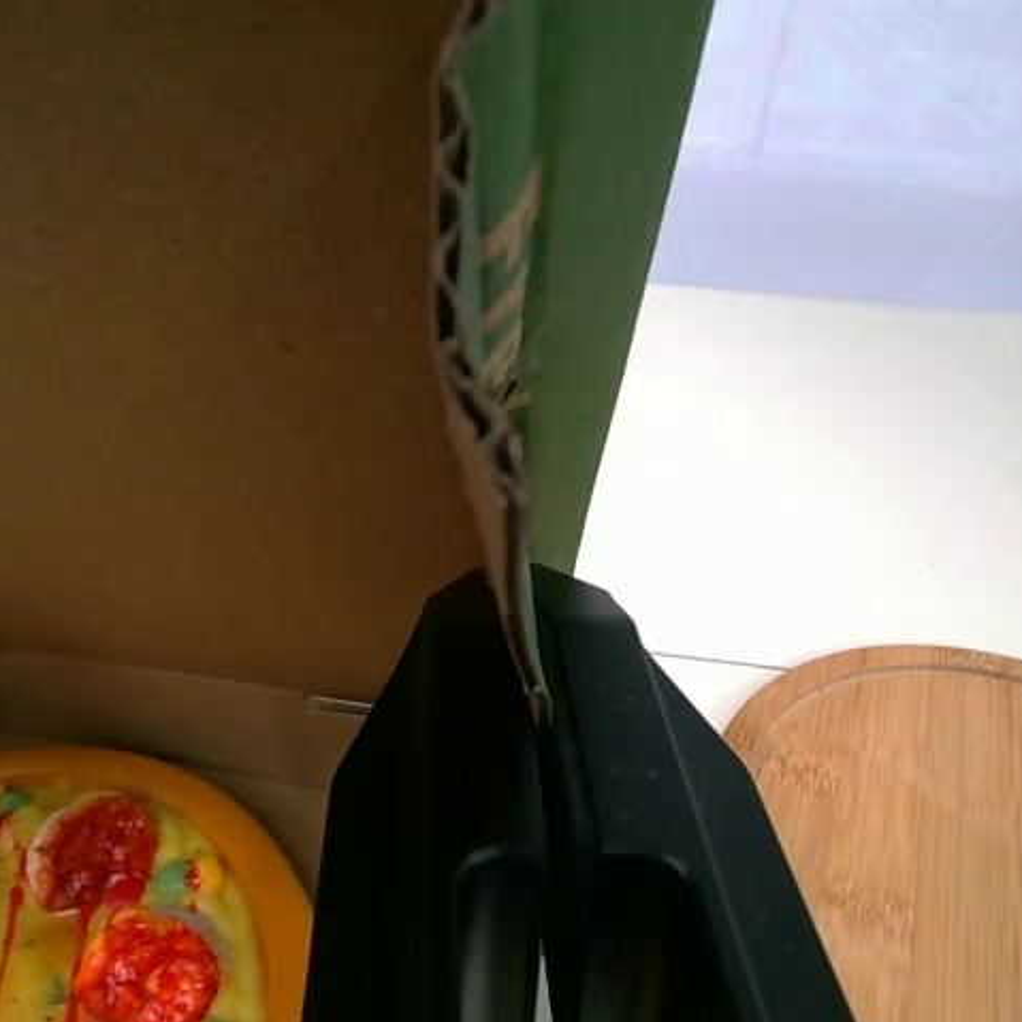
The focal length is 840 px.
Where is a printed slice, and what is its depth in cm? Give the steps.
Pixel: (148, 971)
Edges: (82, 965), (218, 965)
Span in pixels = 218 − 82 = 136 px
Real span ≈ 3.2 cm
Distance = focal length × real span ÷ span in pixels = 840 × 3.2 ÷ 136 = 19.8 cm
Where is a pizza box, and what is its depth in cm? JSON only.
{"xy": [52, 361], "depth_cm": 10.4}
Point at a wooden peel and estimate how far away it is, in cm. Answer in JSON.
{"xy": [939, 784], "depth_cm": 26.9}
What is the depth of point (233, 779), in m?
0.257
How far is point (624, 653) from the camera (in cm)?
7.2
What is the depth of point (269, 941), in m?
0.202
